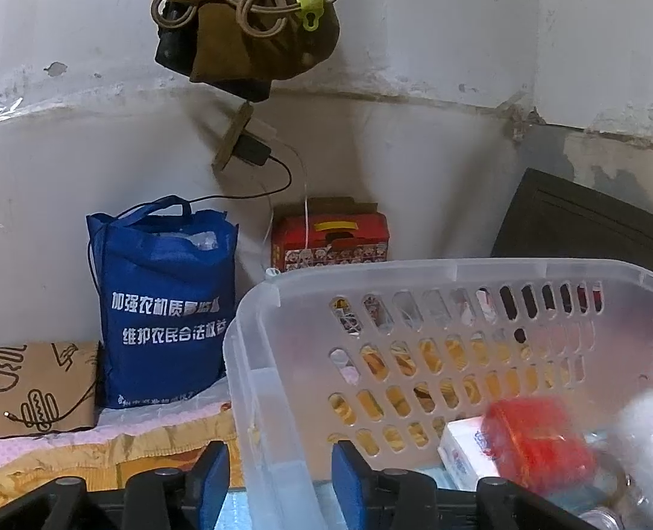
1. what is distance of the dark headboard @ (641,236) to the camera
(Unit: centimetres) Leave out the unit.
88.6
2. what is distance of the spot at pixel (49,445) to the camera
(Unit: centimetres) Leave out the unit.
56.5
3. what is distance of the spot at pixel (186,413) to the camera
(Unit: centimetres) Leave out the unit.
67.5
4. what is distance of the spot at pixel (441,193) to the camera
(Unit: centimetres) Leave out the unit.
114.3
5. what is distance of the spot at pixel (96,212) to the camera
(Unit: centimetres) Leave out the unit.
76.3
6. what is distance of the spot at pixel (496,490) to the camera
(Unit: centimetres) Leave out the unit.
8.3
